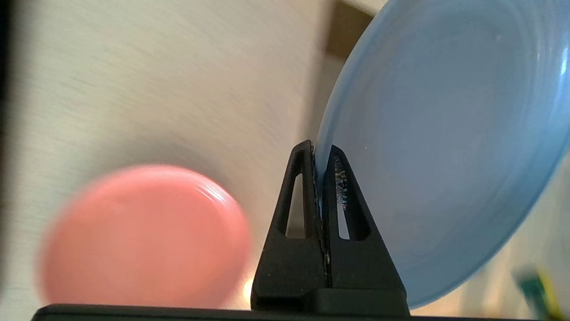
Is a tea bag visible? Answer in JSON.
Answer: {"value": false}
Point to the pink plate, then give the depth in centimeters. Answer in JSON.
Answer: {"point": [143, 236], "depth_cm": 31.5}
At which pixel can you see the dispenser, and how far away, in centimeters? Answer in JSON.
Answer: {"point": null, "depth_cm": null}
